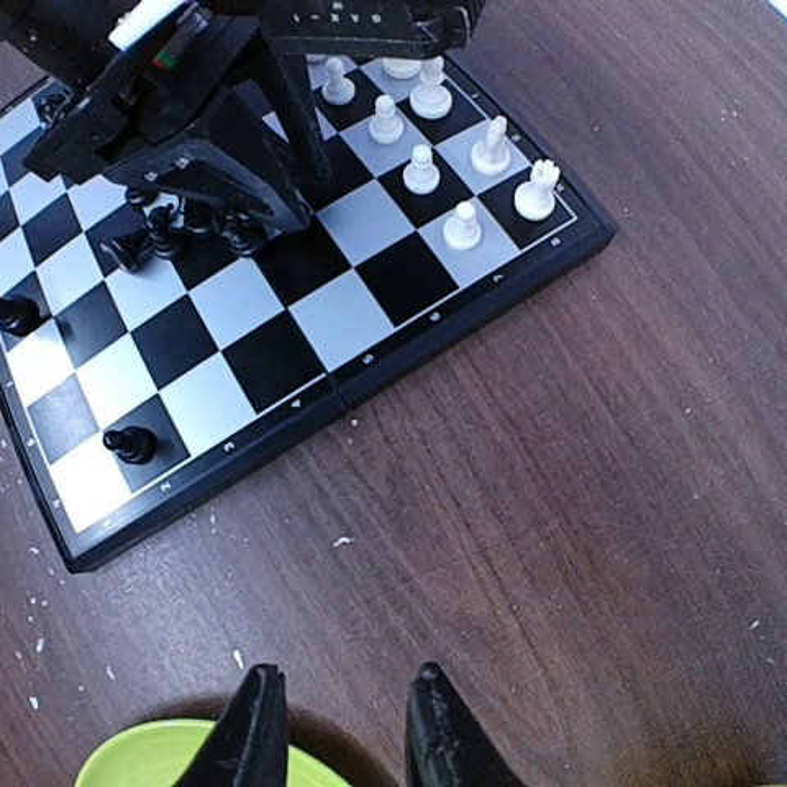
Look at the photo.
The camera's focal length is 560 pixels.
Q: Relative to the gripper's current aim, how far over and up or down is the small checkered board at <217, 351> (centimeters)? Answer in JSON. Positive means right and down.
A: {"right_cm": -5.1, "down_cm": -1.1}
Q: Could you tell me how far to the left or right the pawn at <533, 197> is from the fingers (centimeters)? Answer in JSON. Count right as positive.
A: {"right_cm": 8.0}
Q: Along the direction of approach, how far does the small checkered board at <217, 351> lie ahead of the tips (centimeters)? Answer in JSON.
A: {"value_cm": 15.0}
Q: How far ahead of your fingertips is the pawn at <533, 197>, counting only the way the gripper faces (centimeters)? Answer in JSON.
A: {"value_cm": 16.5}
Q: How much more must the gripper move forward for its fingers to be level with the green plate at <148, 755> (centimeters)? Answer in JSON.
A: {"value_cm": 5.6}
